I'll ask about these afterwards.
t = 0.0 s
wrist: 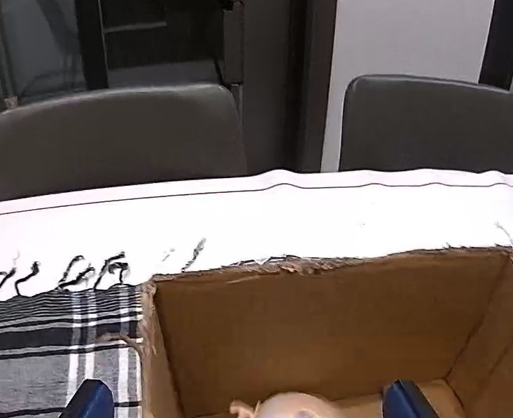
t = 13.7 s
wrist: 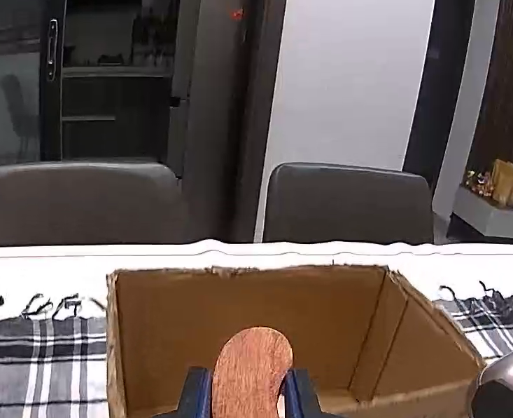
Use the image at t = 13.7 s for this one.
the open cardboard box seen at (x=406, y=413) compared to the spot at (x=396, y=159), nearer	The open cardboard box seen at (x=406, y=413)
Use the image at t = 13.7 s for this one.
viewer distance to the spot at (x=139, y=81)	313.3 cm
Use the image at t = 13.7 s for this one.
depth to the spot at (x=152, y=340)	31.5 cm
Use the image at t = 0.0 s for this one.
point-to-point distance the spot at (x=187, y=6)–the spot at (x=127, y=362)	306.2 cm
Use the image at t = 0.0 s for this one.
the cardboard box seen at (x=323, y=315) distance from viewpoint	24.2 cm
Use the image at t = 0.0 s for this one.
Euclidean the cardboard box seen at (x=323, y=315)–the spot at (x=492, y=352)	13.7 cm
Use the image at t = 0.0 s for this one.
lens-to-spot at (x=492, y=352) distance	26.1 cm
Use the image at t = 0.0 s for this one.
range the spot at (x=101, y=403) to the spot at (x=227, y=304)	12.8 cm
